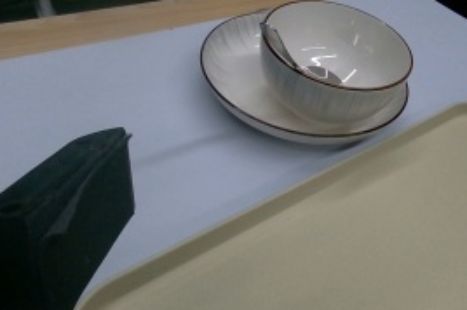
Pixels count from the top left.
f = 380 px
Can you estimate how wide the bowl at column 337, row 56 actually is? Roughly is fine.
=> 11 centimeters
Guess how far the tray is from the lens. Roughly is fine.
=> 24 centimeters
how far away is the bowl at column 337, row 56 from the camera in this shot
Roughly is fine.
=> 33 centimeters
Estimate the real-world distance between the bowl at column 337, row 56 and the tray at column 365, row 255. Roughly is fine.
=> 17 centimeters
